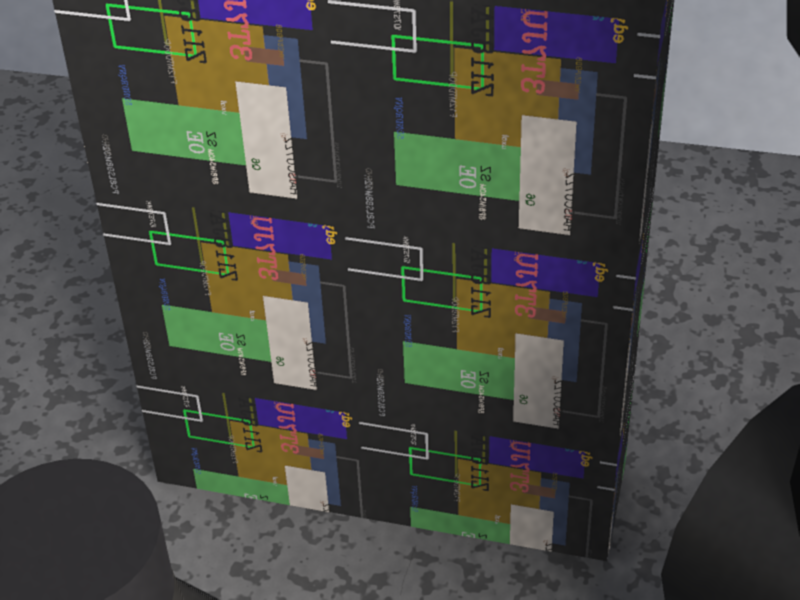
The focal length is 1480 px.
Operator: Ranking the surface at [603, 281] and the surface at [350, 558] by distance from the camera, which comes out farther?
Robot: the surface at [350, 558]
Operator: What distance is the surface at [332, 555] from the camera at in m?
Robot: 0.608 m
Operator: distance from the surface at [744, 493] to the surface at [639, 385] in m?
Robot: 0.281 m
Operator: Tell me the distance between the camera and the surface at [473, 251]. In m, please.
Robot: 0.506 m
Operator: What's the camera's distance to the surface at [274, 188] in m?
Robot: 0.509 m
